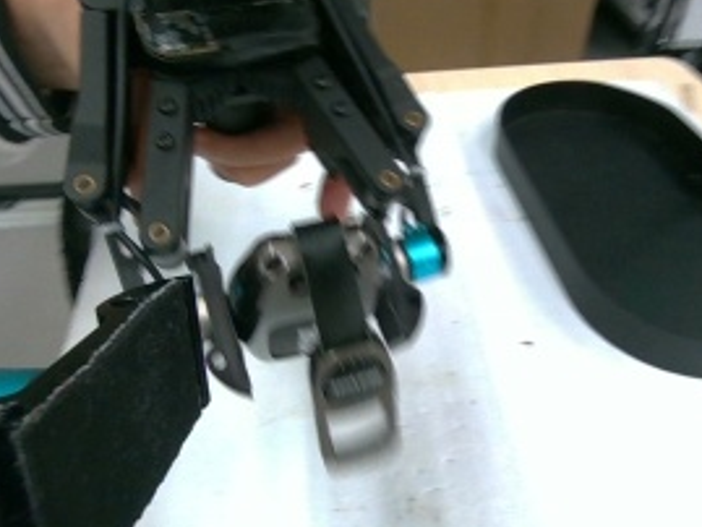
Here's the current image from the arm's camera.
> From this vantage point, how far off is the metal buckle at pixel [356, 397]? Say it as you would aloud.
Five inches
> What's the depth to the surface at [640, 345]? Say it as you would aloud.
Twelve inches
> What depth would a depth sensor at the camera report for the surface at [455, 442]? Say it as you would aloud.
Eleven inches
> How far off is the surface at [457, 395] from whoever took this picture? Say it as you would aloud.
Twelve inches
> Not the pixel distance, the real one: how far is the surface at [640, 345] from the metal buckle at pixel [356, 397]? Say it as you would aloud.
Nine inches
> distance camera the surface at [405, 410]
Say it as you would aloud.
Eleven inches
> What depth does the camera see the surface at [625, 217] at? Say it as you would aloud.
Fifteen inches
